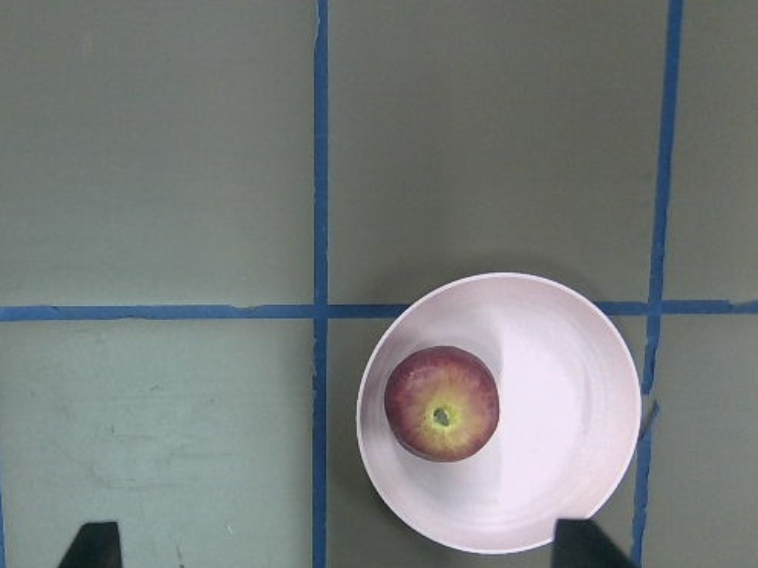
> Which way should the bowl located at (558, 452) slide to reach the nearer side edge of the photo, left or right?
right
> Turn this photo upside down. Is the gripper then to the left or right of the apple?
right
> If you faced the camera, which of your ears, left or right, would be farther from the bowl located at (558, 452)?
right
